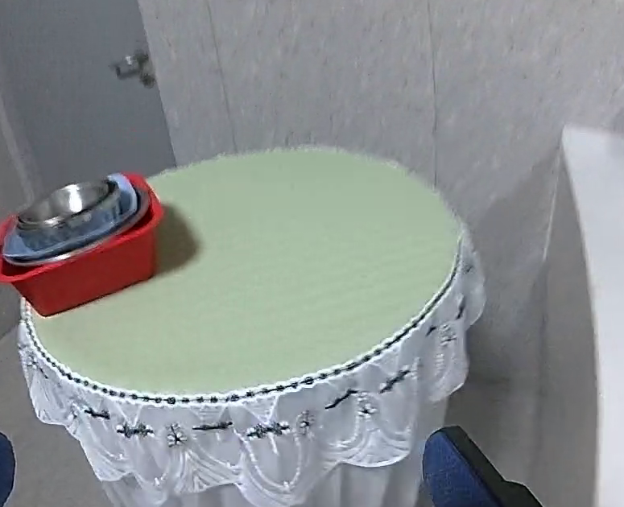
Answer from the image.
the spot at 126,440 depth:
17 inches
straight-line distance the spot at 126,440 to the spot at 356,93:
41 inches
the spot at 356,93 z distance from camera:
48 inches
sensor-to-spot at 288,434 distance:
16 inches
depth of the spot at 52,456:
52 inches
which nearer the spot at 421,69 vs the spot at 356,446:
the spot at 356,446
